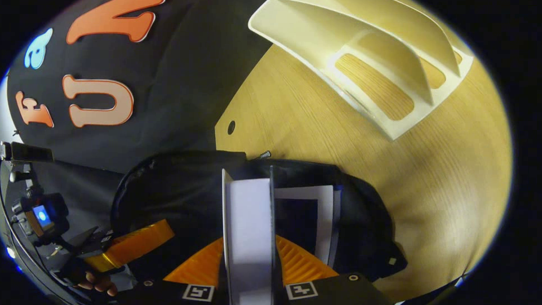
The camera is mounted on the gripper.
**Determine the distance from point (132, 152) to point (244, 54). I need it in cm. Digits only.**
74.3

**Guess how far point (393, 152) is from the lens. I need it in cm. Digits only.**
19.9

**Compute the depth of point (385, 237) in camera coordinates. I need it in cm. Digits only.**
16.5

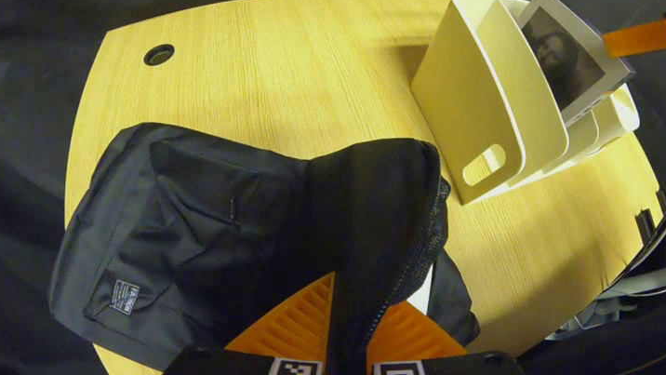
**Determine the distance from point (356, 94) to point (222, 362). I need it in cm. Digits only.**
41.2

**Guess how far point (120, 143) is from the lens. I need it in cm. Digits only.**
27.1

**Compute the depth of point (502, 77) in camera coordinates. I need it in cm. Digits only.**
33.2

